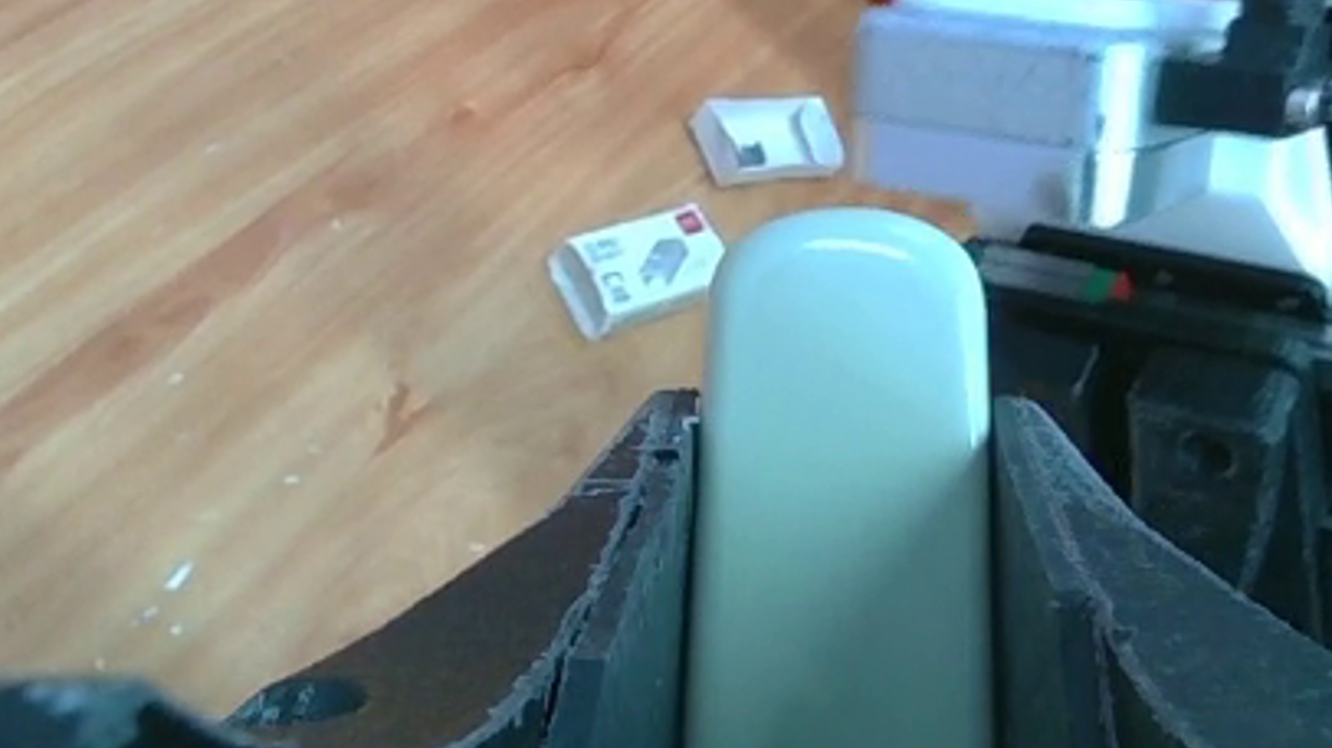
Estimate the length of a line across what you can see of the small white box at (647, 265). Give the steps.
Real span ≈ 5.6 cm
Edges: (562, 296), (719, 241)
Span in pixels = √((719 - 562)² + (296 - 241)²) = 166 px
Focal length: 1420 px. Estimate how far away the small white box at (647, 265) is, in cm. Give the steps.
Distance from the camera = focal length × real span / span in pixels = 1420 × 5.6 / 166 = 47.9 cm
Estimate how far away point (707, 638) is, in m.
0.123
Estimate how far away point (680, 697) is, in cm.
11.6
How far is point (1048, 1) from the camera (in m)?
0.177
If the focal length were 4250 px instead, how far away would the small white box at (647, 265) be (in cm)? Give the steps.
Distance from the camera = focal length × real span / span in pixels = 4250 × 5.6 / 166 = 143.4 cm
